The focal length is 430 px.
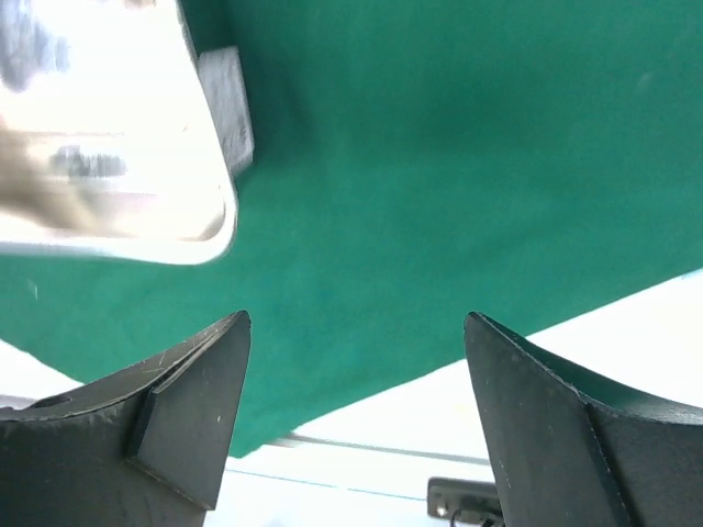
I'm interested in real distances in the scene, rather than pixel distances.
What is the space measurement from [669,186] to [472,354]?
10.7 centimetres

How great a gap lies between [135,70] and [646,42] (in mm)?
189

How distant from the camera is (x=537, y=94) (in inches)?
6.05

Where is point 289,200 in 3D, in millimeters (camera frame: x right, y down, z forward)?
(-34, -33, 205)

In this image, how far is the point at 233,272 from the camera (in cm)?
24.6

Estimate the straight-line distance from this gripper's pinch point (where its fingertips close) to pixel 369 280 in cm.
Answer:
8.2

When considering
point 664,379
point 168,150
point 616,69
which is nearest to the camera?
point 616,69

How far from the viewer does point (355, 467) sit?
0.390 metres

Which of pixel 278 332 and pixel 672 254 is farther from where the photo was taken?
pixel 278 332

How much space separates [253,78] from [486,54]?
88 mm

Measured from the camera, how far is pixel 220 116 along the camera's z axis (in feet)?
0.495

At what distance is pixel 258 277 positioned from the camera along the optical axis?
0.804ft

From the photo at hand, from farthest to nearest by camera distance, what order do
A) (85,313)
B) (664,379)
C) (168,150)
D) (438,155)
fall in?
(85,313) > (664,379) > (168,150) > (438,155)

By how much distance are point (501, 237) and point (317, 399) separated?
0.190 meters

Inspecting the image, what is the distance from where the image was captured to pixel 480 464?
345 millimetres

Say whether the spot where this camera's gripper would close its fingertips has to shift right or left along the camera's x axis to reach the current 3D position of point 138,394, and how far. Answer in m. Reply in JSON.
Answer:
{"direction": "left", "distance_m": 0.038}

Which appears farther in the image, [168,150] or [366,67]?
[168,150]

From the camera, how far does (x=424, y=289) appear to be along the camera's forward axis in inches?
8.92

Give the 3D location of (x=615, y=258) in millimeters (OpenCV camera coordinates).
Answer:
(115, -5, 192)

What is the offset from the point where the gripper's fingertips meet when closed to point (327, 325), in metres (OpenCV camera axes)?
(-0.018, 0.015, 0.112)

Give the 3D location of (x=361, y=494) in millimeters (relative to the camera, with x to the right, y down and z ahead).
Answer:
(2, 220, 422)

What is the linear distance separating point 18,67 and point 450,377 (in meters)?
0.273

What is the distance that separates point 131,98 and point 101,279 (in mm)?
137

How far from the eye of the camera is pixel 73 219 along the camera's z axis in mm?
243

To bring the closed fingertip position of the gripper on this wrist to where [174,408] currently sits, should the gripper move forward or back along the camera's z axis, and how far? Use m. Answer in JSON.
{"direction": "back", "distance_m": 0.063}

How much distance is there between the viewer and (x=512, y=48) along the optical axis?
0.478ft

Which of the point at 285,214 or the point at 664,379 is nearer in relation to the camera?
the point at 285,214
